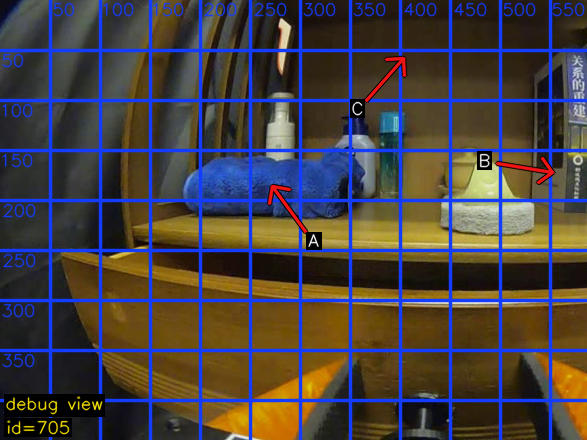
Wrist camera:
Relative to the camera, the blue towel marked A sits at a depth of 353 mm.
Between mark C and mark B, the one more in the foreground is mark B.
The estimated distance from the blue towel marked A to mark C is 409 mm.
